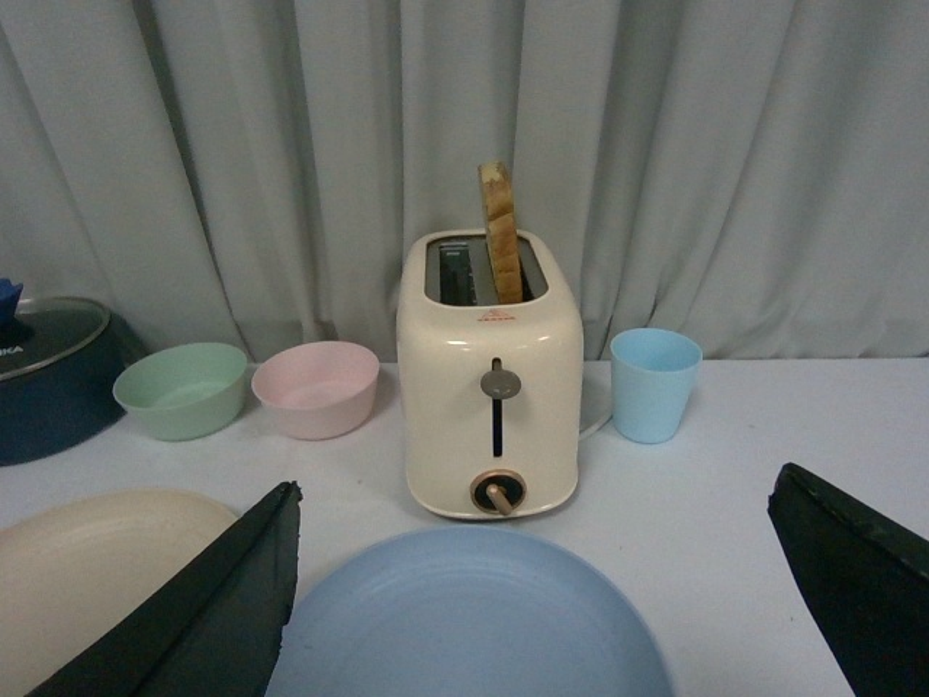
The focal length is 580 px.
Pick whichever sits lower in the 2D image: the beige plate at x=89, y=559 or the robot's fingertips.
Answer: The beige plate at x=89, y=559 is lower in the 2D image.
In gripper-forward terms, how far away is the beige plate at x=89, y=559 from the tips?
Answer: The remaining forward travel before the fingers are even with the beige plate at x=89, y=559 is 0.199 meters.
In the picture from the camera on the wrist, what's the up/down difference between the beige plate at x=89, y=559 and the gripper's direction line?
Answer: The TCP, moving up or down in the tool frame to center on the beige plate at x=89, y=559, needs to go 0.255 meters down.
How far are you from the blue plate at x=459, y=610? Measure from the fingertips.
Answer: The gap from the gripper tips to the blue plate at x=459, y=610 is around 0.297 meters.
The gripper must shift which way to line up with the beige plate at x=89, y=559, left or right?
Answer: The lateral correction needed for the beige plate at x=89, y=559 is to the left.
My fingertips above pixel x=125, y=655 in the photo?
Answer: Yes.
